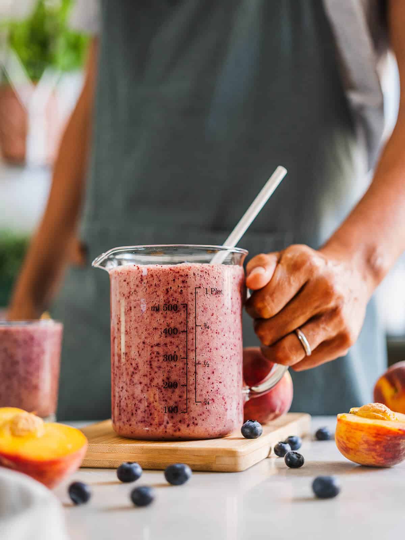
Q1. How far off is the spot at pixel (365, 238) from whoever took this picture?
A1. 67.8 centimeters

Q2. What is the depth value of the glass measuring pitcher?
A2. 57.9 centimeters

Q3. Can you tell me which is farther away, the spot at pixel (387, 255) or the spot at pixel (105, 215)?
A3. the spot at pixel (105, 215)

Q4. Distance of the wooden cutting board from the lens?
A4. 56.1 centimeters

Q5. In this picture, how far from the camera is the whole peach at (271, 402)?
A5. 66.4 centimeters

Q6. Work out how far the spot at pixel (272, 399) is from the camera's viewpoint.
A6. 66.4 centimeters

